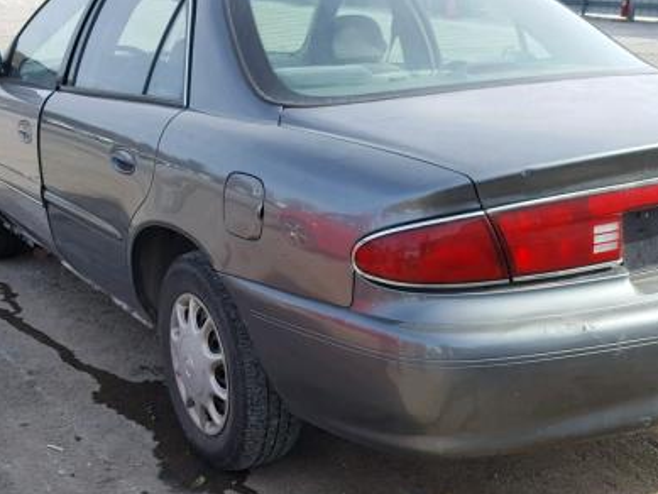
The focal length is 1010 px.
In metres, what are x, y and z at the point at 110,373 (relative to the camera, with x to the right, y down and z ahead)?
(-0.88, 0.51, 4.17)

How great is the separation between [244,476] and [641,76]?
6.35ft

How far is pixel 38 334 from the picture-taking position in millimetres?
4627

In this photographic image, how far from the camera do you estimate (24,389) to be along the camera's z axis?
4038mm

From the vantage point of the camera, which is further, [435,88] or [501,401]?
[435,88]

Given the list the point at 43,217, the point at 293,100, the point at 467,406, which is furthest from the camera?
the point at 43,217

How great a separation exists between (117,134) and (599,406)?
198cm

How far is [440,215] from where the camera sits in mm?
2444

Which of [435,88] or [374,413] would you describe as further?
[435,88]

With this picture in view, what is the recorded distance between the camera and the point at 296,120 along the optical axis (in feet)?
9.67

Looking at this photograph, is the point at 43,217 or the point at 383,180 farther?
the point at 43,217

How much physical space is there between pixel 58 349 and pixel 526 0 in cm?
245

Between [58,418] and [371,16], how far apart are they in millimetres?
1847

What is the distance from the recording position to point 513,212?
2465 millimetres

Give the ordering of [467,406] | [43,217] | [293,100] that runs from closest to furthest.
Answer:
[467,406] < [293,100] < [43,217]

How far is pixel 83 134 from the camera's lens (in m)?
3.90

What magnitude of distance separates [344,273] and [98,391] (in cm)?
181

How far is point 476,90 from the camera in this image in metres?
3.22

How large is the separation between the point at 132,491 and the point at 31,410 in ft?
2.63

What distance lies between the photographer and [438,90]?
320cm

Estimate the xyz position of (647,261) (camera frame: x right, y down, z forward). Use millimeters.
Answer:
(856, 38, 2671)

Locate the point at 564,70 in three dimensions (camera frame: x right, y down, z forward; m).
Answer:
(0.82, -0.62, 3.50)

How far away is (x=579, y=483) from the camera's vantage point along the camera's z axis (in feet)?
10.4
